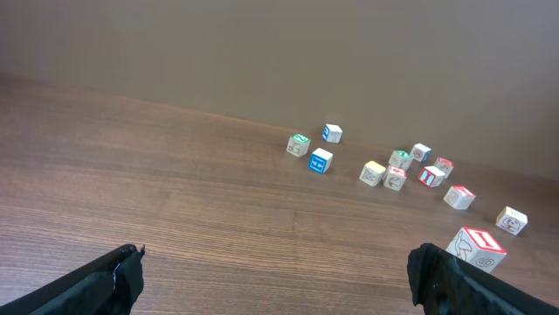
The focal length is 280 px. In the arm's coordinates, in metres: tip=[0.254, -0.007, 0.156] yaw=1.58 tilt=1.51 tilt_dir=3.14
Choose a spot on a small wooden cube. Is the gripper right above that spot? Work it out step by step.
Small wooden cube: at (474, 246)
Going straight down, the gripper lands: below the picture
Offset right in the picture ≈ 0.216 m
Offset up in the picture ≈ 0.132 m
Picture right, in the arm's axes = (cos(yaw), sin(yaw)) = (cos(1.58), sin(1.58)) = (-0.009, 1.000)
Picture up, in the arm's axes = (-sin(yaw), cos(yaw)) = (-1.000, -0.009)
Move = offset right × picture right + offset up × picture up = 0.216 × (-0.009, 1.000) + 0.132 × (-1.000, -0.009) = (-0.134, 0.215) m
New position = tip + move = (0.254, -0.007) + (-0.134, 0.215) = (0.120, 0.208) m
Distance to move = √((-0.134)² + 0.215²) = 0.253 m
Lined up (within 0.02 m)? 0.253 ≥ 0.02, so no
